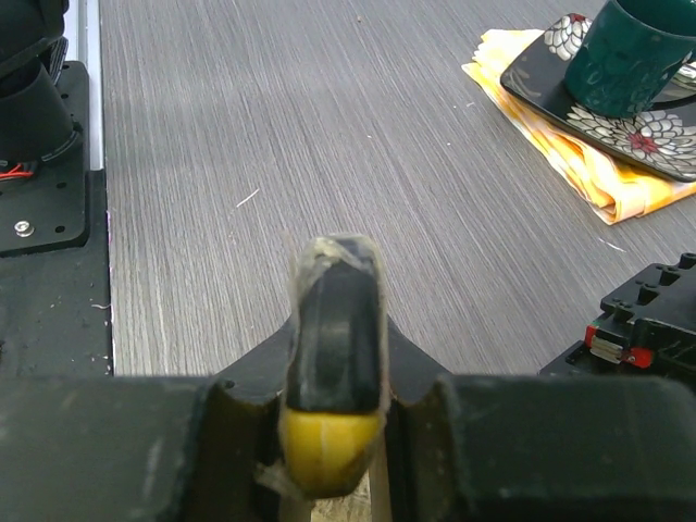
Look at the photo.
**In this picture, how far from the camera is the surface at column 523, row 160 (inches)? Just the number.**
15.2

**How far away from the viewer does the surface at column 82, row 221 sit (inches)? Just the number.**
11.4

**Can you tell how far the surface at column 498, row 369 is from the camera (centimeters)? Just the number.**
27.5

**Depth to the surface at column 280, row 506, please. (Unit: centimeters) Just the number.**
6.9

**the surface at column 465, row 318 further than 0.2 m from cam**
Yes.

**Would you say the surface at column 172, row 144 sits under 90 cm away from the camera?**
Yes.

